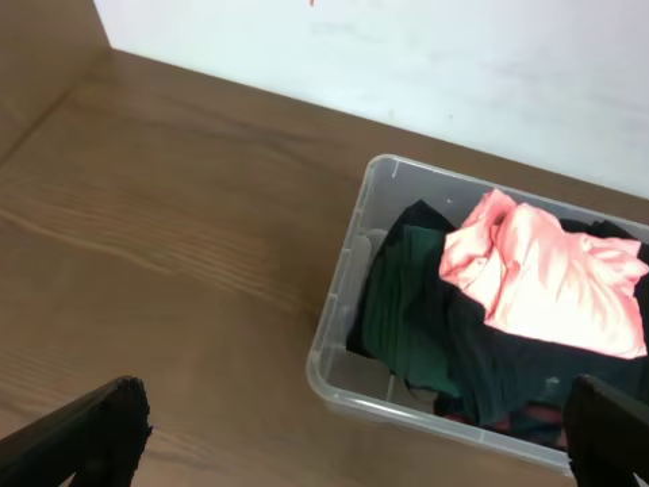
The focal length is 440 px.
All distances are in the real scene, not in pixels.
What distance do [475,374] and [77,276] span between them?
468mm

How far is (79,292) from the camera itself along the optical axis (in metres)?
0.534

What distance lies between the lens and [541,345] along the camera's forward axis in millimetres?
380

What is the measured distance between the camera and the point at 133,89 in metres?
0.714

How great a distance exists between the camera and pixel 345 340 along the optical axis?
1.477ft

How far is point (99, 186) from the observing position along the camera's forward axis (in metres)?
0.614

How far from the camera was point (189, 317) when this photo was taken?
529 mm

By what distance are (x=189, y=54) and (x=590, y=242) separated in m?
0.645

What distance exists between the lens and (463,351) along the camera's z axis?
37.6 cm

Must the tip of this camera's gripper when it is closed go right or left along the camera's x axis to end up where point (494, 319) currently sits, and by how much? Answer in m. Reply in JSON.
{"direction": "right", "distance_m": 0.147}

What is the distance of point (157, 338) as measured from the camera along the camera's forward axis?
0.513 metres

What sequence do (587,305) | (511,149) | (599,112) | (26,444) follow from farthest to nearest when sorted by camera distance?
(511,149) > (599,112) > (587,305) > (26,444)

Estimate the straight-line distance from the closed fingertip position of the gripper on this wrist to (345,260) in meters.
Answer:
0.334

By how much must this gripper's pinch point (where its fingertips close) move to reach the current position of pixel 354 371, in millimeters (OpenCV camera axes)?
(31, 112, 404)

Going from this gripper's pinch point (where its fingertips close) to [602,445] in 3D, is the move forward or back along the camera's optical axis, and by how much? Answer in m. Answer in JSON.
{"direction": "back", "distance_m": 0.022}

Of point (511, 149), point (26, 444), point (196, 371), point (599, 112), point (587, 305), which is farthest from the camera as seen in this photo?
point (511, 149)

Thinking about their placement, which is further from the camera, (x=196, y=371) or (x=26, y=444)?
(x=196, y=371)

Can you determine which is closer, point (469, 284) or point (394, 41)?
point (469, 284)

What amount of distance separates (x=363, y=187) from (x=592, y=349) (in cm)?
26.8

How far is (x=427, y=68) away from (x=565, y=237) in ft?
1.107

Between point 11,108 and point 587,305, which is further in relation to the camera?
point 11,108

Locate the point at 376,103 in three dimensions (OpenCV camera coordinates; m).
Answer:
(0.083, -0.222, 0.695)

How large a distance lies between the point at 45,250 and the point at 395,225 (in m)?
0.433

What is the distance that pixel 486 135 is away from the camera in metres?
0.682

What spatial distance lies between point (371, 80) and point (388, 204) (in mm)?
240

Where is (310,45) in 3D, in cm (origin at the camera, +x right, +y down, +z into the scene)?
(-2.0, -28.9, 64.2)

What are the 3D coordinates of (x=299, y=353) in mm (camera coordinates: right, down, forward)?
(-29, 129, 515)
